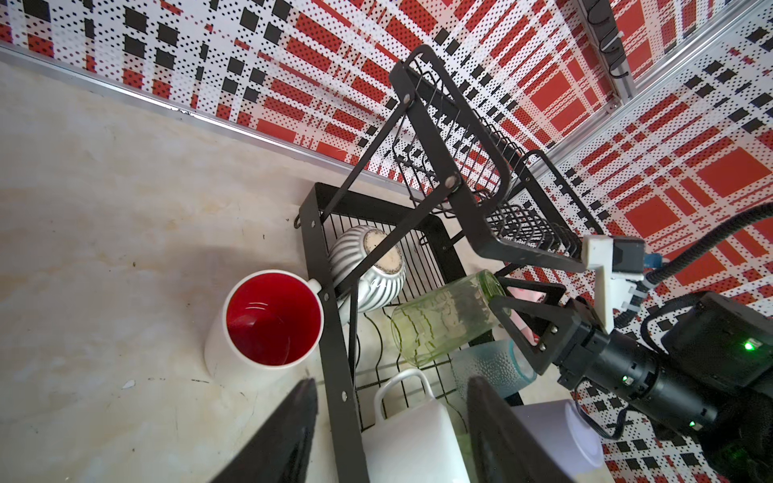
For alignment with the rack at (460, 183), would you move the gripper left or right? right
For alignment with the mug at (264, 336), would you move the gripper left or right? left
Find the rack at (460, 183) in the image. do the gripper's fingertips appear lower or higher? lower
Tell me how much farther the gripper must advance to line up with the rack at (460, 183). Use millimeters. 127
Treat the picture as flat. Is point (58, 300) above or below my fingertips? above
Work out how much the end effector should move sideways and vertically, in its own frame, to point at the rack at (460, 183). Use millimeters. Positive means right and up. (50, 34)
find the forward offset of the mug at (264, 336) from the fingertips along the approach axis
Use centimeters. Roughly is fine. 15
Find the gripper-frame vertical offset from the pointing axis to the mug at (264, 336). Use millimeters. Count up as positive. -128
